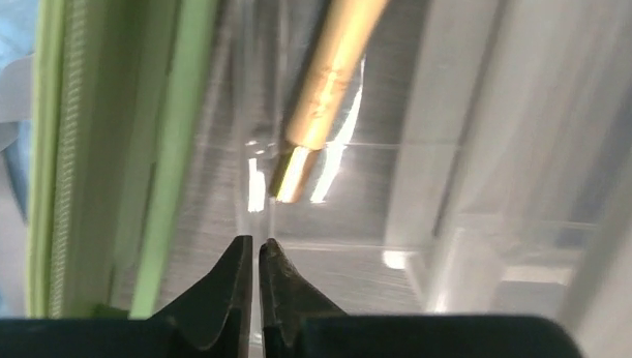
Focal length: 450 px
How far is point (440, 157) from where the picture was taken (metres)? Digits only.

0.234

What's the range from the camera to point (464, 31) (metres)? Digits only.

0.207

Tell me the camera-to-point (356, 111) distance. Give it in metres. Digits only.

0.222

